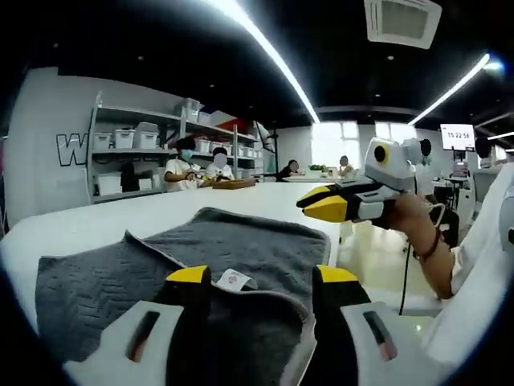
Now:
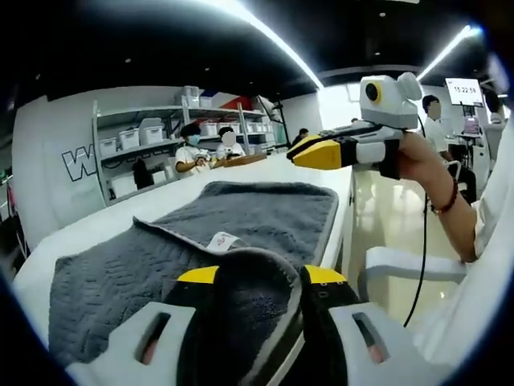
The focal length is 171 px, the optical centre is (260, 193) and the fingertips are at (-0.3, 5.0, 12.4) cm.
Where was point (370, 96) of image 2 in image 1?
[378, 157]
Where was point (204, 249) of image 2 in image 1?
[215, 284]
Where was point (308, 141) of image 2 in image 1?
[318, 194]
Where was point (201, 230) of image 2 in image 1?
[202, 259]
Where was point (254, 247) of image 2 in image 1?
[270, 291]
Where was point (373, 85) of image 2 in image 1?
[382, 148]
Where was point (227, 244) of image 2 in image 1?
[240, 283]
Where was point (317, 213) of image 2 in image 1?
[314, 256]
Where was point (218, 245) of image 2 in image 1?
[229, 283]
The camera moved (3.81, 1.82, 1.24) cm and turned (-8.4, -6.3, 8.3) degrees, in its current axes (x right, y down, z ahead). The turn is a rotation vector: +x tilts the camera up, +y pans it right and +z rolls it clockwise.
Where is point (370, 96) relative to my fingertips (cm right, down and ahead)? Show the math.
Match in image 1: (378, 157)
Lens distortion: too large to triangulate
Depth ≈ 14.3 cm
Right of the camera ≈ 12.9 cm
Down from the camera ≈ -11.4 cm
From the fingertips = (right, down, depth) - fingertips = (12.9, -11.4, 14.3) - (-0.3, 5.0, 12.4) = (13.2, -16.4, 1.9) cm
Would the fingertips close on that exact spot? no
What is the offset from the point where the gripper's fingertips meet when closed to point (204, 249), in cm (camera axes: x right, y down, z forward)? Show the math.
Match in image 1: (215, 284)
Lens distortion: large, but it mostly cancels out here
Without the rotation = (215, 284) rotated by (8.4, 6.3, -8.3) degrees = (247, 256)
Shift in x = 247 - 204 = 43 px
Pixels from centre = 247 - 260 = -13 px
Depth = (focal length * move right - pixels from centre * move ahead) / shift = (171 * 3.81 - (-13) * 1.24) / 43 = (651.51 - (-16.12)) / 43 = 667.63 / 43 = 15.5 cm
Right of the camera ≈ -5.5 cm
Down from the camera ≈ 5.5 cm
From the fingertips = (right, down, depth) - fingertips = (-5.5, 5.5, 15.5) - (-0.3, 5.0, 12.4) = (-5.2, 0.5, 3.1) cm
Would the fingertips close on that exact spot? no
